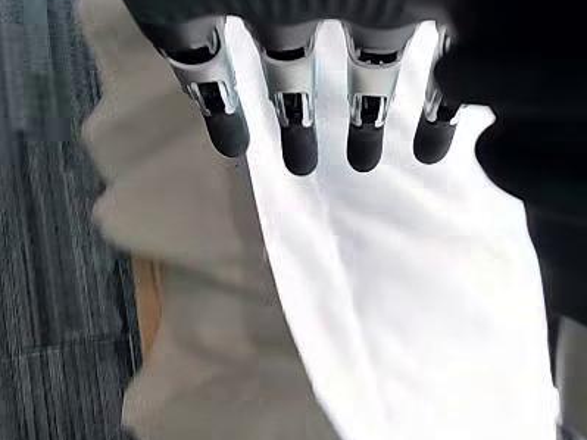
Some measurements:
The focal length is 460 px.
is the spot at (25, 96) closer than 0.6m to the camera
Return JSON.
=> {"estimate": false}
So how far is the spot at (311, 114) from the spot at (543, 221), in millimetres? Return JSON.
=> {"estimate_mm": 121}
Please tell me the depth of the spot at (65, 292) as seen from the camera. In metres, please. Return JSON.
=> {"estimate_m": 0.717}
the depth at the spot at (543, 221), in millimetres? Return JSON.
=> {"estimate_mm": 59}
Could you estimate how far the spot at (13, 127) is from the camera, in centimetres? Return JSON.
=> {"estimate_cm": 74.5}
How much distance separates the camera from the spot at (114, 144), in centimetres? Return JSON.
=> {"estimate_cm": 39.4}
